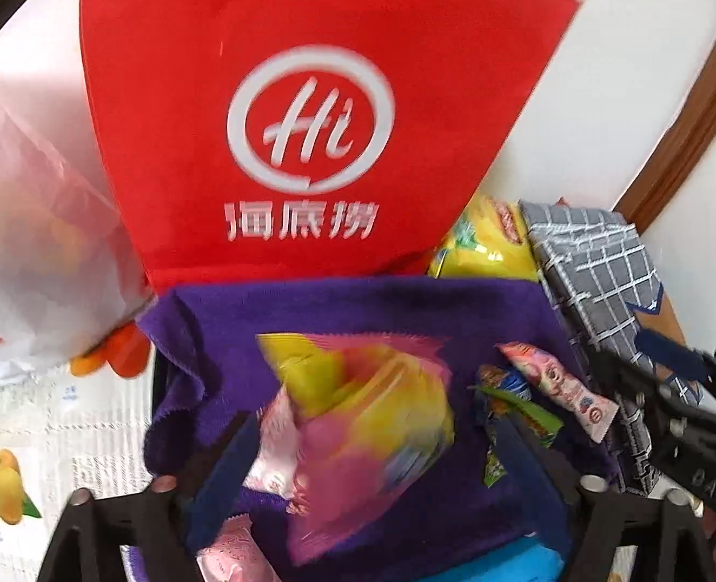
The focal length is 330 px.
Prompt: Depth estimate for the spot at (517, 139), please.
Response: 327 mm.

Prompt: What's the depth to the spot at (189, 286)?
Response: 216 mm.

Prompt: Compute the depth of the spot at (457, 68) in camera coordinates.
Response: 133 mm.

